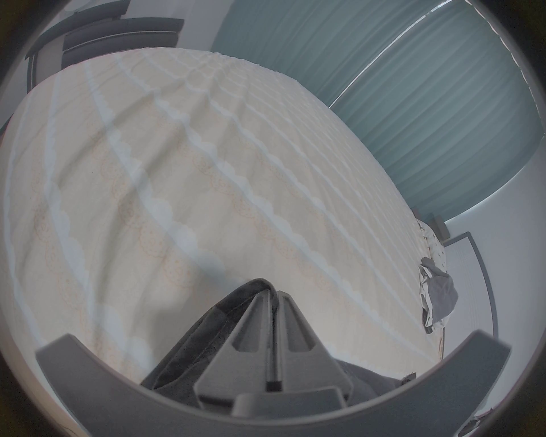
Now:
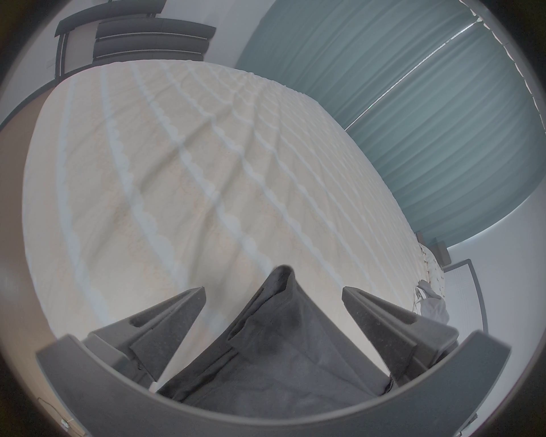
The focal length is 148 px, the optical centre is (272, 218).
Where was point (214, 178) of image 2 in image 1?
[143, 154]
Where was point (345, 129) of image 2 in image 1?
[329, 106]
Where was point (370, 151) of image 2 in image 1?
[357, 128]
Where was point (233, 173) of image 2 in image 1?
[170, 145]
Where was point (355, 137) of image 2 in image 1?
[340, 114]
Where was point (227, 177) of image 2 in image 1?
[161, 151]
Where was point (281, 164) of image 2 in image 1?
[243, 132]
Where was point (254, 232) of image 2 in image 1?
[195, 220]
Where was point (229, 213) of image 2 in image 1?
[158, 196]
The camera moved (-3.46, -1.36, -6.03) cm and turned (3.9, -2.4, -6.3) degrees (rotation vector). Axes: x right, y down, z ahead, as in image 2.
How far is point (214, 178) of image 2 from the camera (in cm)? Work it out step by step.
Match in image 1: (143, 154)
Lens distortion: too large to triangulate
Depth ≈ 16.8 cm
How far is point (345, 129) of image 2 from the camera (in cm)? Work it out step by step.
Match in image 1: (329, 106)
Lens distortion: too large to triangulate
Depth ≈ 119.1 cm
